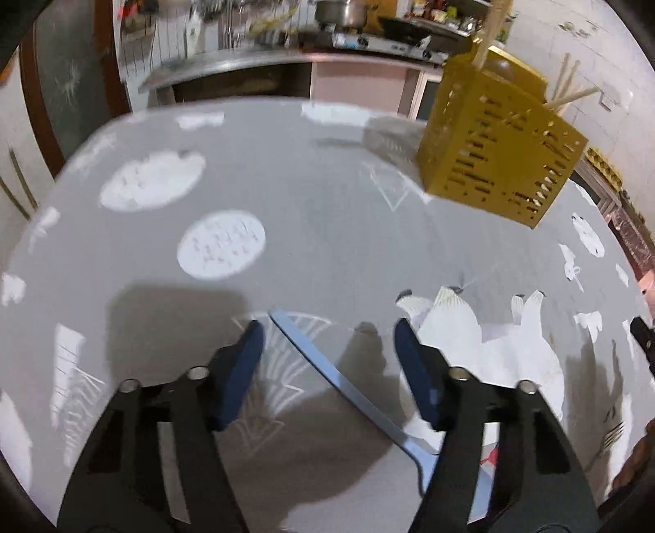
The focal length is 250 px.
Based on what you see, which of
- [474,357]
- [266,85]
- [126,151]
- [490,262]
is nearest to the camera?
[474,357]

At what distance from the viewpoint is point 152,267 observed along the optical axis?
0.142m

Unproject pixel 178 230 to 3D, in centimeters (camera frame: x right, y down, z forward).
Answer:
(-10.9, -2.2, 16.2)

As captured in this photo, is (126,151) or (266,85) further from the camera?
(266,85)

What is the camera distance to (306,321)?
5.36 inches

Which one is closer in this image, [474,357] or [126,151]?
[474,357]

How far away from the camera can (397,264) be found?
0.545 feet

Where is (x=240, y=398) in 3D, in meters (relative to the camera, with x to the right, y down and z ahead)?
(-0.031, 0.049, 0.077)

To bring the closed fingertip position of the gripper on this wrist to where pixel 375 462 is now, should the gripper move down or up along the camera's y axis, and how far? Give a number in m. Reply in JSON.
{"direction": "down", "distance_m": 0.063}

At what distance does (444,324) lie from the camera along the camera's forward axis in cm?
14.3

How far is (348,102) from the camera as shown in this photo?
0.980 m

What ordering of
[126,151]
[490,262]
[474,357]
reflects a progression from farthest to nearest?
[126,151], [490,262], [474,357]

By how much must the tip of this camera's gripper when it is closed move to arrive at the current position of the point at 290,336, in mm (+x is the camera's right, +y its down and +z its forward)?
(-20, 5, -1)

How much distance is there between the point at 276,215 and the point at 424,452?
17.9cm

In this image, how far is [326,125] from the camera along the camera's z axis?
271 mm

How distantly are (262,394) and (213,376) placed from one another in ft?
0.153

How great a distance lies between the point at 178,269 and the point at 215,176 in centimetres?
9.9

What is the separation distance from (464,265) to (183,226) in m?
0.213

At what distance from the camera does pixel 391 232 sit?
0.182 m

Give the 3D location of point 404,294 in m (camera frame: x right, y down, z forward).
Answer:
(0.048, 0.021, 0.153)

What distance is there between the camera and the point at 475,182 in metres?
0.200

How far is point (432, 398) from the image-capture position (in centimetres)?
6.8

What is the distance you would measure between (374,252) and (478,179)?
0.433 feet

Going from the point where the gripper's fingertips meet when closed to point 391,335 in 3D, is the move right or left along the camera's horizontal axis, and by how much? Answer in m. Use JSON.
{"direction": "right", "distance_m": 0.037}

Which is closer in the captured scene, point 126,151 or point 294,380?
point 294,380

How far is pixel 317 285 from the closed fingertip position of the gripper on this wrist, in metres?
0.029

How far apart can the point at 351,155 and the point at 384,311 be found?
0.164 m
